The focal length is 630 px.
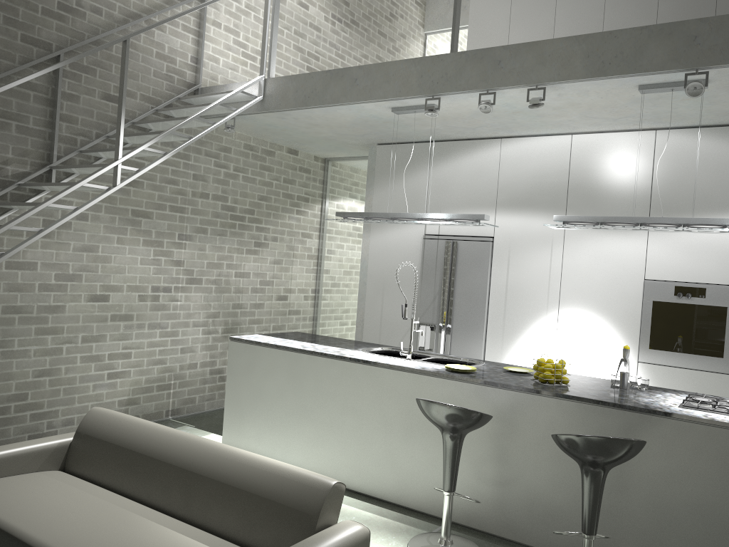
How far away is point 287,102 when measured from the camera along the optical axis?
5.61 m

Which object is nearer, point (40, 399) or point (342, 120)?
point (40, 399)

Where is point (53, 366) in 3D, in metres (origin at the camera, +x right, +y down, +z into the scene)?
(-2.58, 0.77, 5.23)

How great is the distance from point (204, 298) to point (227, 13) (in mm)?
2970

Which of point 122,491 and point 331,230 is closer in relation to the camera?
point 122,491

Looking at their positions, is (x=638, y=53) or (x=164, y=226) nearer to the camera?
(x=638, y=53)

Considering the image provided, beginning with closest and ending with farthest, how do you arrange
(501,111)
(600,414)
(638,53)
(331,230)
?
(600,414) → (638,53) → (501,111) → (331,230)

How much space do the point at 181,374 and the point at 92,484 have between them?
9.89 ft

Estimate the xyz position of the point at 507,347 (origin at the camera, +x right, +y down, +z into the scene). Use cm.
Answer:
(135, 70, 598)

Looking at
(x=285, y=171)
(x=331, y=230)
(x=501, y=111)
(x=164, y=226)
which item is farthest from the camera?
(x=331, y=230)

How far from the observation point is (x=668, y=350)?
17.1ft

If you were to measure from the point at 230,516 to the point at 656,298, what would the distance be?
13.0 ft

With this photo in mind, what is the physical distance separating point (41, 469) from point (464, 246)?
410 cm

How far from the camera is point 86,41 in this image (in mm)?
5209

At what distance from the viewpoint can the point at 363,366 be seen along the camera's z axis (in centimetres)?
460

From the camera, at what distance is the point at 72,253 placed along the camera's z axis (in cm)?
531

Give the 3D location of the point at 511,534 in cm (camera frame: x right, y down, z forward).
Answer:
(92, 163, 395)

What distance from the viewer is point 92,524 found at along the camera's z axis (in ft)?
9.26

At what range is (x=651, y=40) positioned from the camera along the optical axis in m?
3.96

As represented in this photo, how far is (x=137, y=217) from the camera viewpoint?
5.80 meters

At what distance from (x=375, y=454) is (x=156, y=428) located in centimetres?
171

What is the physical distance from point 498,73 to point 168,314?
3.80 m

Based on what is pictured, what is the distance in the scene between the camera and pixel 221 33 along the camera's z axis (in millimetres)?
6491
